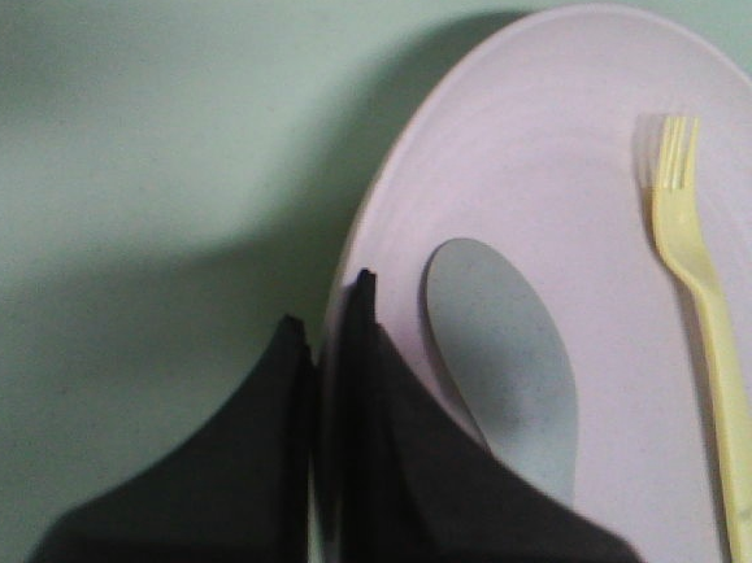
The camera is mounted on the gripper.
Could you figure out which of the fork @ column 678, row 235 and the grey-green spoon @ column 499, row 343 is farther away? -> The fork
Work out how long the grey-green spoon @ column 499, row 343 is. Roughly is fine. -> 8 centimeters
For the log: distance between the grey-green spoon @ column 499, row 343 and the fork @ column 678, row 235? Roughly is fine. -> 9 centimeters
